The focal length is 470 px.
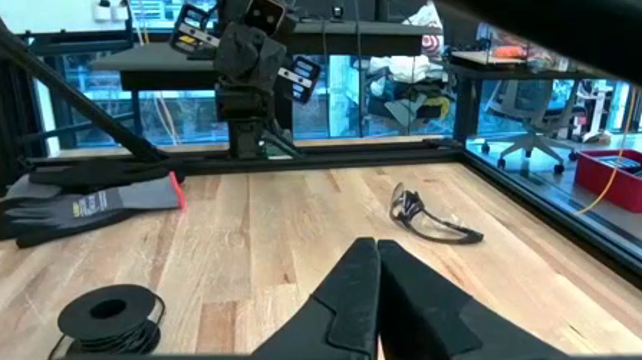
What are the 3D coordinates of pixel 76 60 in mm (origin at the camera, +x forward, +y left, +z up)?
(2912, 1521, 744)

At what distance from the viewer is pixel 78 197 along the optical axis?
1.952 feet

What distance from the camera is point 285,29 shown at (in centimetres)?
61.1

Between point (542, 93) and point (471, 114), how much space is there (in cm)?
71.7

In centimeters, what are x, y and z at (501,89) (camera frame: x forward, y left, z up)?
(331.4, -131.3, 65.5)

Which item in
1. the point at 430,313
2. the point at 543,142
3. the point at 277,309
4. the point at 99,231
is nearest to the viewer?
the point at 430,313

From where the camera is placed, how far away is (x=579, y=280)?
441mm

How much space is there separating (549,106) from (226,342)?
332.6 centimetres

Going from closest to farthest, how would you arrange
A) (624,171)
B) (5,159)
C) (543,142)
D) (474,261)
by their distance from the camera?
1. (474,261)
2. (5,159)
3. (624,171)
4. (543,142)

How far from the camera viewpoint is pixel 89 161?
2.089 feet

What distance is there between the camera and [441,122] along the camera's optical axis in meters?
3.212

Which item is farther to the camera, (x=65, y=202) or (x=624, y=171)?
(x=624, y=171)

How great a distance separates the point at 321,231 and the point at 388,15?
119.0cm

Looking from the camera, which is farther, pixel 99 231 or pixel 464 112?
pixel 464 112

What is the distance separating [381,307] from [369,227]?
1.568ft

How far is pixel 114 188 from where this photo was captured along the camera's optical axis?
0.605 metres

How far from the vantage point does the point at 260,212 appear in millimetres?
599

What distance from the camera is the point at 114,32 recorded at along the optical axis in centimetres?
297.5

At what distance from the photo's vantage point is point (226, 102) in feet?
2.352

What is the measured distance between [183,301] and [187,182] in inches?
12.24

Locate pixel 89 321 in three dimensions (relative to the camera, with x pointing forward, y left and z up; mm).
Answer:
(337, 166, -103)

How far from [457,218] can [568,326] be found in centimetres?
21.8

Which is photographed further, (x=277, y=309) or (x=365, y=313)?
(x=277, y=309)
